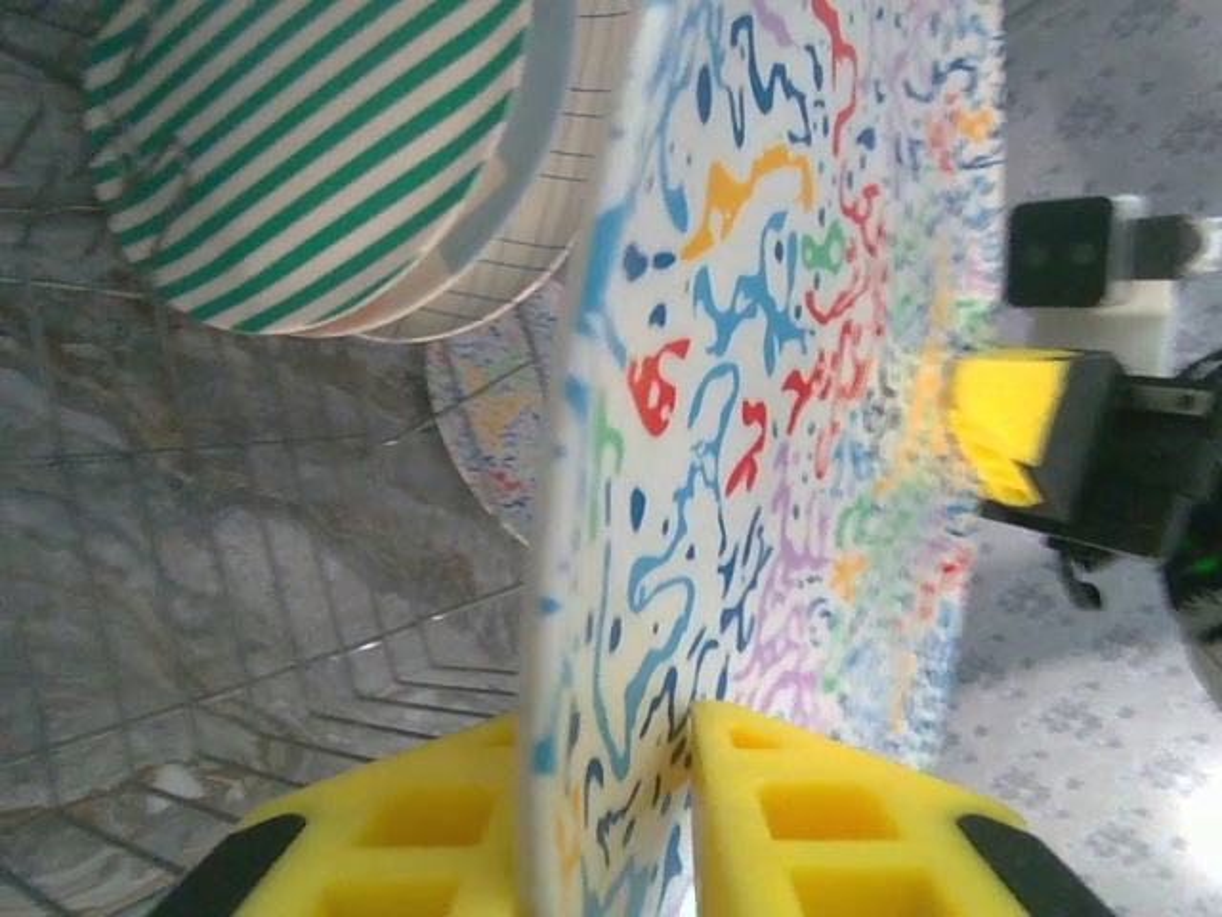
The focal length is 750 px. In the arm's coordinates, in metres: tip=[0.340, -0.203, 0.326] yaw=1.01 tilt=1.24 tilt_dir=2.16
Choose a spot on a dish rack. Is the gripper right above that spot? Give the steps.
Dish rack: at (260, 593)
Where the gripper would land: (630, 741)
Offset right in the picture ~ 0.071 m, ignoring height (the point only appears left of the landing spot because of the viewpoint)
Offset up in the picture ~ 0.132 m
Picture right, in the arm's axes = (cos(yaw), sin(yaw)) = (cos(1.01), sin(1.01)) = (0.532, 0.847)
Picture up, in the arm's axes = (-sin(yaw), cos(yaw)) = (-0.847, 0.532)
Move = offset right * picture right + offset up * picture up = 0.071 * (0.532, 0.847) + 0.132 * (-0.847, 0.532) = (-0.074, 0.130) m
Target = tip + move = (0.340, -0.203) + (-0.074, 0.130) = (0.266, -0.073) m
Distance to move = sqrt((-0.074)**2 + 0.130**2) = 0.150 m
Lined up (within 0.02 m)? 0.150 >= 0.02, so no
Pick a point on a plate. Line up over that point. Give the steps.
Plate: at (757, 511)
Where the gripper would land: (630, 741)
Offset right in the picture ~ 0.015 m
Offset up in the picture ~ 0.035 m
Picture right, in the arm's axes = (cos(yaw), sin(yaw)) = (cos(1.01), sin(1.01)) = (0.532, 0.847)
Picture up, in the arm's axes = (-sin(yaw), cos(yaw)) = (-0.847, 0.532)
Move = offset right * picture right + offset up * picture up = 0.015 * (0.532, 0.847) + 0.035 * (-0.847, 0.532) = (-0.022, 0.031) m
Target = tip + move = (0.340, -0.203) + (-0.022, 0.031) = (0.318, -0.172) m
Distance to move = sqrt((-0.022)**2 + 0.031**2) = 0.038 m
Already lined up (within 0.02 m)? 0.038 >= 0.02, so no
